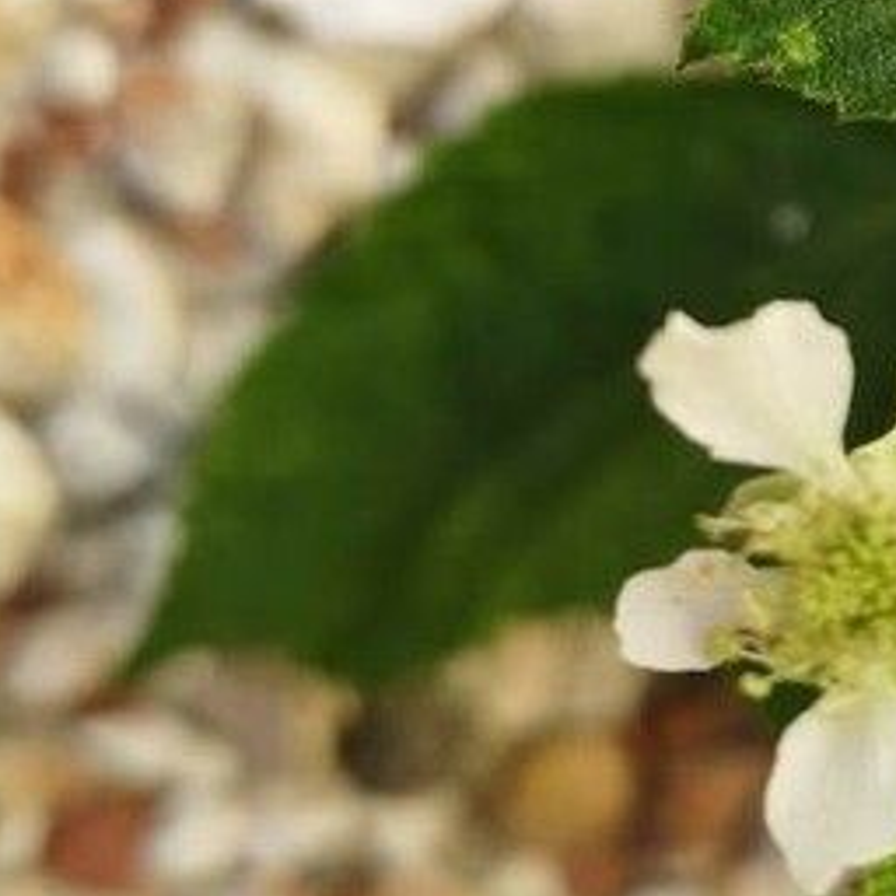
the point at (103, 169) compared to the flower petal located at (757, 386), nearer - The flower petal located at (757, 386)
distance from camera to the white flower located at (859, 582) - 21.3 centimeters
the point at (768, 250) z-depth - 32.6 centimeters
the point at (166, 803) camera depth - 32.7 centimeters
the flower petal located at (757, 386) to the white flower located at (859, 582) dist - 1.1 centimeters
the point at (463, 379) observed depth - 32.5 centimeters
